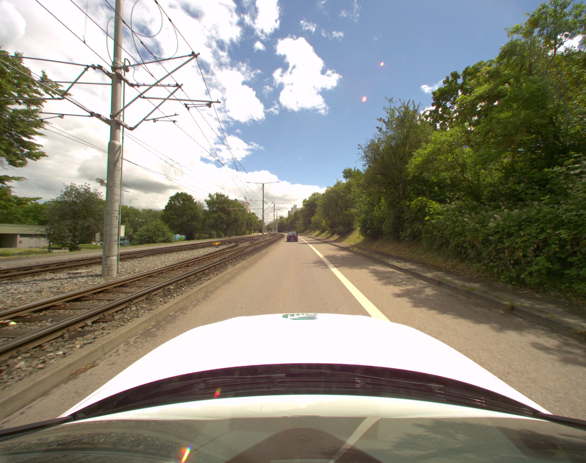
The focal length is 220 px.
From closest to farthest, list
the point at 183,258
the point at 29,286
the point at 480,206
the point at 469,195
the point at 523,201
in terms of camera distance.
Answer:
the point at 523,201
the point at 29,286
the point at 480,206
the point at 469,195
the point at 183,258

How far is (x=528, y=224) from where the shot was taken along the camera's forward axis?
5.18 m

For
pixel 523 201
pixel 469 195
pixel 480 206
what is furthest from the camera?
pixel 469 195

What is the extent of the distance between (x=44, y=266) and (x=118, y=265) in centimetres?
442

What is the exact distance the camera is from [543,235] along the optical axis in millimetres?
4697

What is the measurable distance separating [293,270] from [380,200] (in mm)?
11626

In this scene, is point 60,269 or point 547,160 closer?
point 547,160

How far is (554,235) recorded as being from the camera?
4.56 metres

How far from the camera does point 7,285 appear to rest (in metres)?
6.23

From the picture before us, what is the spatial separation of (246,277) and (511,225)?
7.59m

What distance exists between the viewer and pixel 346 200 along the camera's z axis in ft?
101

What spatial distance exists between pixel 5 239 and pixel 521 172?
238ft

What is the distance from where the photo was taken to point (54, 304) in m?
4.54

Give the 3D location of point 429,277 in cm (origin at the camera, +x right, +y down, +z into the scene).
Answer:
(391, 138, 647)

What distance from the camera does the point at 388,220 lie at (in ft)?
44.8

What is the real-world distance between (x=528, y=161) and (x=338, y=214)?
22711mm

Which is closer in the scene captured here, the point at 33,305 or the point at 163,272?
the point at 33,305

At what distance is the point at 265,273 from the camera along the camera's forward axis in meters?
8.19

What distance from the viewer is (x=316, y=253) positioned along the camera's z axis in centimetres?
1565

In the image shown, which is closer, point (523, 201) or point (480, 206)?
point (523, 201)

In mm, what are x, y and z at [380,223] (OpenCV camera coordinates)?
(5989, -446, 15783)

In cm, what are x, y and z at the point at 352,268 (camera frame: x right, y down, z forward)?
(231, 156, 916)

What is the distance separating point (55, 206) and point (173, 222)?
41044 mm
